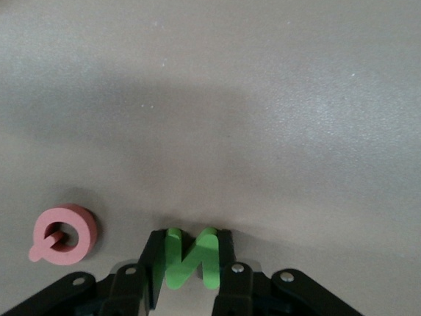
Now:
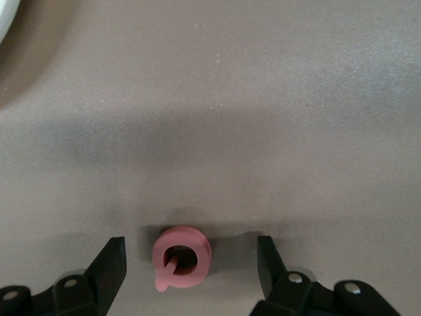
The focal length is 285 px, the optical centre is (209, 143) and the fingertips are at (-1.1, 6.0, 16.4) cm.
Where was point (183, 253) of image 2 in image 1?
[68, 230]
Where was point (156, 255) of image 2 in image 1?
[40, 225]
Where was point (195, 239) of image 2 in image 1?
[82, 221]
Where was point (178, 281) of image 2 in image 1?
[54, 256]
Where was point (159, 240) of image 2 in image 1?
[47, 212]
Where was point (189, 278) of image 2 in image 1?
[66, 256]
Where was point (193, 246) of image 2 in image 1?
[78, 227]
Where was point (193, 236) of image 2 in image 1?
[81, 217]
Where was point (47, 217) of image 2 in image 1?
out of view
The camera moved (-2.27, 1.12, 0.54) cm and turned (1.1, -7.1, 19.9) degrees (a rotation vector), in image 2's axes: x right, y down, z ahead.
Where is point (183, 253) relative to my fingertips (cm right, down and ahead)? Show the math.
Match in image 1: (68, 230)
Lens distortion: small
With the camera's turn undone = (68, 230) rotated by (-1.1, 7.1, -19.9) degrees = (145, 267)
Shift in x = 145 - 183 = -38 px
Pixels from centre = 145 - 209 = -64 px
Depth = (focal length * move right - pixels from centre * move ahead) / shift = (285 * (-2.27) - (-64) * 0.54) / (-38) = (-646.95 - (-34.56)) / (-38) = -612.39 / (-38) = 16.1 cm
Right of the camera = (x - centre x) * depth / focal length = (183 - 209) * 16.1 / 285 = -1.5 cm
Down from the camera = (y - centre y) * depth / focal length = (253 - 143) * 16.1 / 285 = 6.2 cm
From the fingertips = (right, down, depth) - fingertips = (-1.5, 6.2, 16.1) - (-1.1, 6.0, 16.4) = (-0.4, 0.2, -0.3) cm
Between the fingers? yes
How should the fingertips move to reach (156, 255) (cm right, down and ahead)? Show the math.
Match in image 1: (40, 225)
Lens distortion: small
With the camera's turn undone = (40, 225) rotated by (-1.1, 7.1, -19.9) degrees = (119, 271)
Shift in x = 119 - 156 = -37 px
Pixels from centre = 119 - 209 = -90 px
Depth = (focal length * move right - pixels from centre * move ahead) / shift = (285 * (-2.27) - (-90) * 0.54) / (-37) = (-646.95 - (-48.6)) / (-37) = -598.35 / (-37) = 16.2 cm
Right of the camera = (x - centre x) * depth / focal length = (156 - 209) * 16.2 / 285 = -3.0 cm
Down from the camera = (y - centre y) * depth / focal length = (255 - 143) * 16.2 / 285 = 6.4 cm
From the fingertips = (right, down, depth) - fingertips = (-3.0, 6.4, 16.2) - (-1.1, 6.0, 16.4) = (-1.9, 0.4, -0.2) cm
Between the fingers? yes
